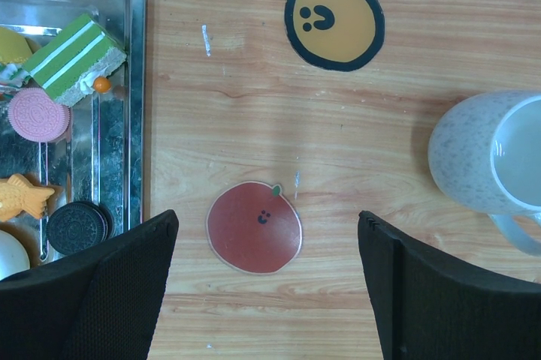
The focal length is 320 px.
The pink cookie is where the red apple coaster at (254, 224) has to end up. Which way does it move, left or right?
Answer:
Left.
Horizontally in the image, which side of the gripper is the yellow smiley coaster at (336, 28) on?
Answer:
Right.
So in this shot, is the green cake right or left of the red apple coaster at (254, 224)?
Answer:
Left.
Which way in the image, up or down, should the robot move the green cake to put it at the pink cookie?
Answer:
Down.
